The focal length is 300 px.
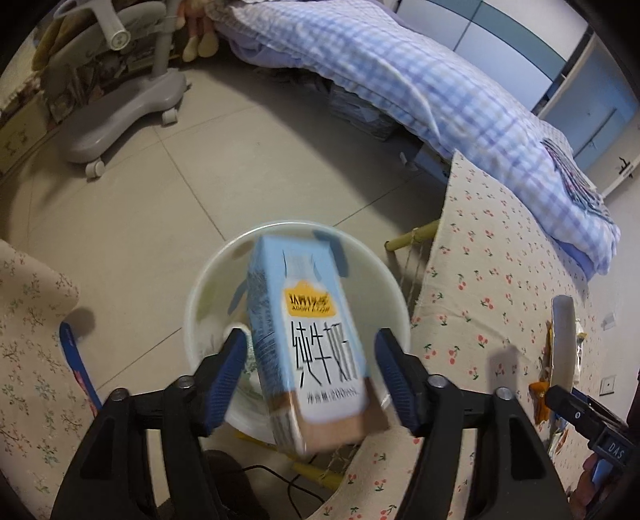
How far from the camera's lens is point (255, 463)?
354 millimetres

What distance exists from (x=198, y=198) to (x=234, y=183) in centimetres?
10.3

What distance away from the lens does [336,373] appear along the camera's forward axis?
9.8 centimetres

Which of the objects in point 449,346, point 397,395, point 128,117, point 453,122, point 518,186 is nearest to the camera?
point 397,395

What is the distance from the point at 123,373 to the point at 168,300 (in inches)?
7.53

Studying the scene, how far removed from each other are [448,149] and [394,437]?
1.773 feet

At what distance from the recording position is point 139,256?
1.514ft

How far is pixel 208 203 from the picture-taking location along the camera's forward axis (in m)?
0.553

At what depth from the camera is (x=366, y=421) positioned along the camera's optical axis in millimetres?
92

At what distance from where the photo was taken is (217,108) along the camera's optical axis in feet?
2.359

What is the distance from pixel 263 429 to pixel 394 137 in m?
1.024

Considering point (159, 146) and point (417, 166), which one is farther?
point (417, 166)

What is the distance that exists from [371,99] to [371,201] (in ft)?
0.958

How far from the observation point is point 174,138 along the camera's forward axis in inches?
24.45

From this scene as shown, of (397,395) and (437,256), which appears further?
(437,256)

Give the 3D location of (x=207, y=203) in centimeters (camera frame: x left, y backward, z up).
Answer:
(26.1, -55.3, 16.5)

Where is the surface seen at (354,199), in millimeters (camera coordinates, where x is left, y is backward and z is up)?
(-114, -659, 198)

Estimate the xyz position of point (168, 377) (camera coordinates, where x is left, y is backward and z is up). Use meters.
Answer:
(0.280, -0.385, -0.207)

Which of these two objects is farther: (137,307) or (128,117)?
(128,117)

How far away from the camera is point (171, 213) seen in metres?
0.521

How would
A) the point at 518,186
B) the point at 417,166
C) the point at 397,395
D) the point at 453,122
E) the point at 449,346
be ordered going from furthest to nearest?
the point at 417,166
the point at 453,122
the point at 518,186
the point at 449,346
the point at 397,395

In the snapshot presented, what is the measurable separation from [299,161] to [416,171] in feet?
1.417

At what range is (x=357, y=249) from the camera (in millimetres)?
223
